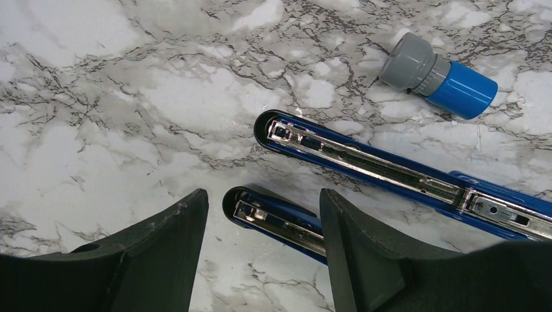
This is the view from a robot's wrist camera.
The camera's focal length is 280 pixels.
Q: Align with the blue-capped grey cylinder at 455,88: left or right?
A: right
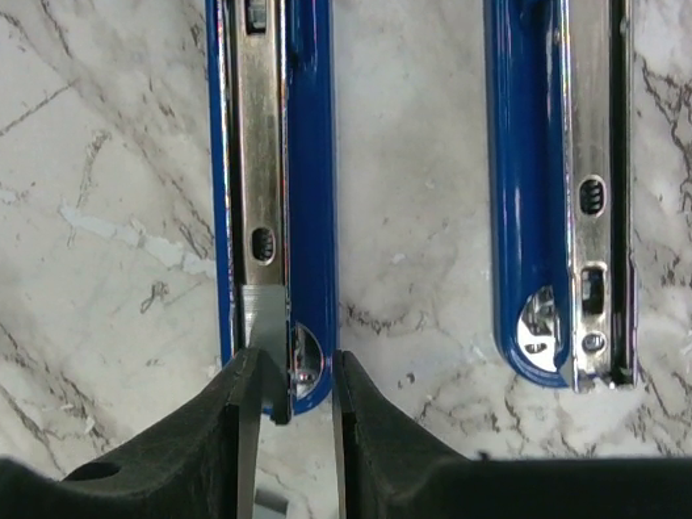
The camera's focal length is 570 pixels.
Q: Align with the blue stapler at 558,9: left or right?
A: right
